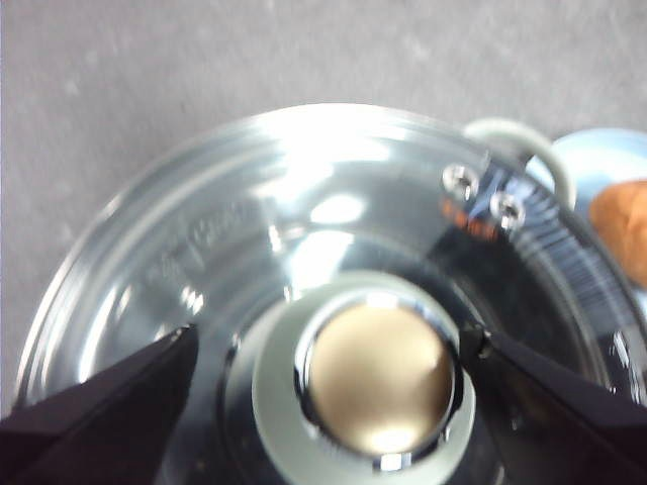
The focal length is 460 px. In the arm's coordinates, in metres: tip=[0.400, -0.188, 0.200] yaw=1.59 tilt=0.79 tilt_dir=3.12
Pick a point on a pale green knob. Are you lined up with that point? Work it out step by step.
Pale green knob: pixel (379, 379)
Spot straight below the gripper: (330, 335)
Error right in the image: about 0.013 m
Error up in the image: about -0.012 m
Image right, in the arm's axes = (cos(yaw), sin(yaw)) = (cos(1.59), sin(1.59)) = (-0.019, 1.000)
Image up, in the arm's axes = (-sin(yaw), cos(yaw)) = (-1.000, -0.019)
Move = error right * image right + error up * image up = 0.013 * (-0.019, 1.000) + (-0.012) * (-1.000, -0.019) = (0.012, 0.013) m
Goal = tip + move = (0.400, -0.188) + (0.012, 0.013) = (0.412, -0.175) m
Distance to move = sqrt(0.012^2 + 0.013^2) = 0.018 m
Lined up (within 0.02 m)? 0.018 < 0.02, so yes
